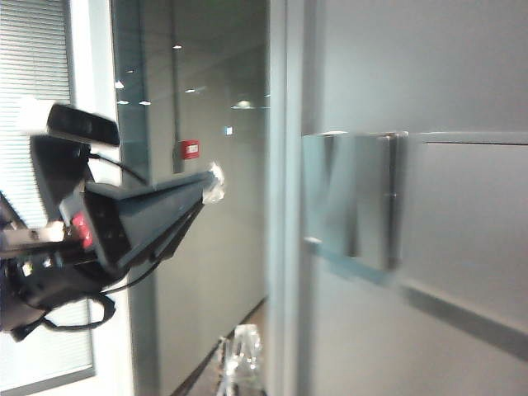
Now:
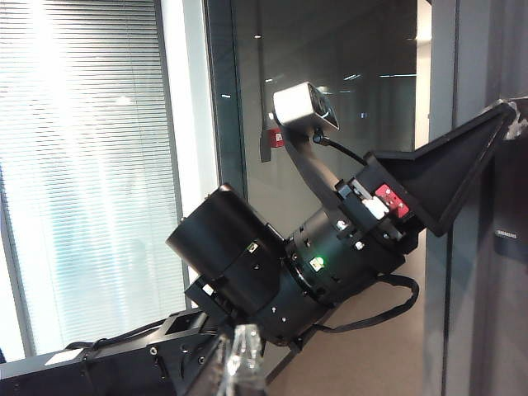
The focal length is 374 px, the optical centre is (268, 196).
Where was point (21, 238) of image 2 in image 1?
out of view
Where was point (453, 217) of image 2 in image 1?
moved
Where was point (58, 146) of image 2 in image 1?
out of view
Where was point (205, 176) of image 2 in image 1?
hidden
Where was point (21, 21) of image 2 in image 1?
out of view
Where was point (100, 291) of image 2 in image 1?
out of view
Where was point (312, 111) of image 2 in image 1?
moved
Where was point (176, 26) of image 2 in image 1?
[88, 30]
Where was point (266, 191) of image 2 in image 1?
hidden
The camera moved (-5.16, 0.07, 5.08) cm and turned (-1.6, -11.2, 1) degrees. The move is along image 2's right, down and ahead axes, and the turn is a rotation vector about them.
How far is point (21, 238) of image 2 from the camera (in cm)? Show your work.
Same point in image 1: out of view, so can't triangulate
Depth by eye ≈ 145.6 cm
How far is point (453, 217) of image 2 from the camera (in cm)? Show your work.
Same point in image 1: it moved, so can't triangulate
Depth by eye ≈ 20.9 cm
